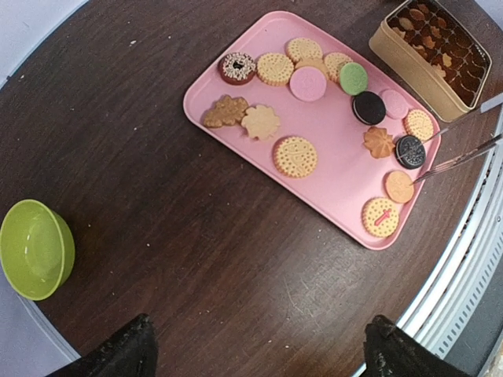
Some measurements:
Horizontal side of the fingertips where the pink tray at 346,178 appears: right
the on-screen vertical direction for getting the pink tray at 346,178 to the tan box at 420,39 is up
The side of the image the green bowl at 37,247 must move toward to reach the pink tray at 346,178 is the right.
